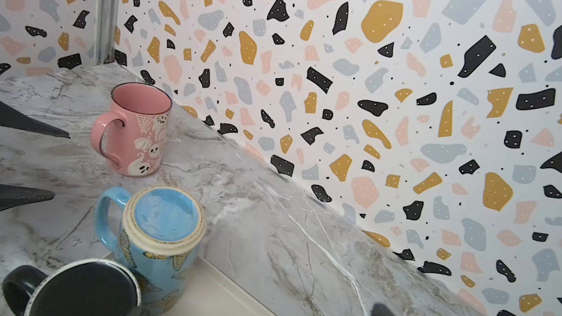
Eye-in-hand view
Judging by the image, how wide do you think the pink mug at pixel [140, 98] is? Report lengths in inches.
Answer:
3.9in
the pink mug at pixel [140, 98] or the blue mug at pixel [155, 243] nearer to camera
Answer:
the blue mug
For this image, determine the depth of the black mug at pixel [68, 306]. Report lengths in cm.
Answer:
23.3cm
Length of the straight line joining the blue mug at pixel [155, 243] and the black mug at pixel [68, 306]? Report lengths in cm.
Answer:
7.6cm
